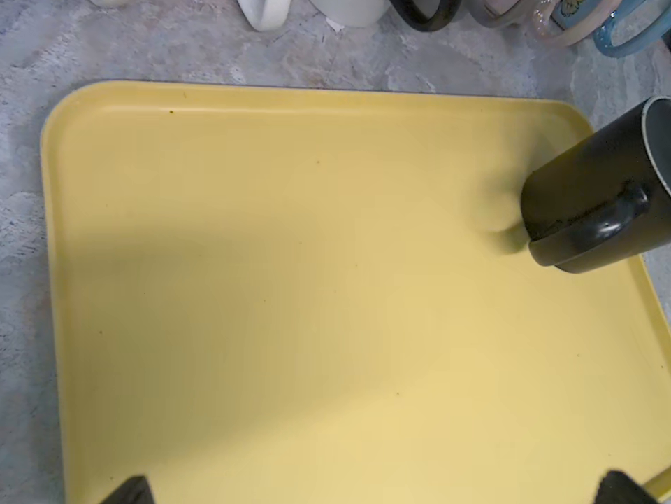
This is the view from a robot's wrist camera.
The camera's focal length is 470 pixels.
Would the yellow tray @ [376, 397] remain out of reach after the fingertips travel 5 inches straight toward it? Write 1 for yes and 0 for no. 1
Which side should the gripper move toward to increase its distance from the black mug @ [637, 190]? left
With respect to the picture, does the black mug head down or up to reach the yellow tray @ [376, 397]? down
